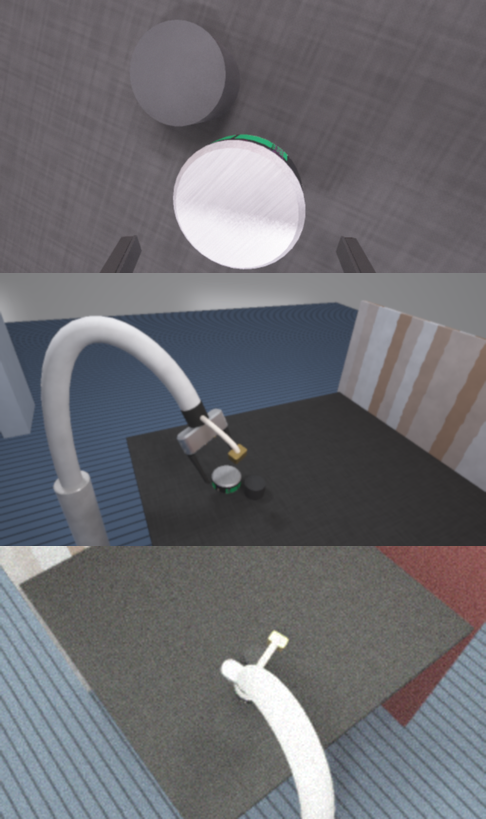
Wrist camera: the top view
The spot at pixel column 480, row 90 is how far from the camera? 13.5 cm.
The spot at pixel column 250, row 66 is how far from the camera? 15.9 cm.
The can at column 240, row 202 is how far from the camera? 13.7 cm.
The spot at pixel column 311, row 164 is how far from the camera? 16.1 cm.
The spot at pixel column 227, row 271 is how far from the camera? 18.6 cm.
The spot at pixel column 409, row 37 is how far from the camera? 13.8 cm.
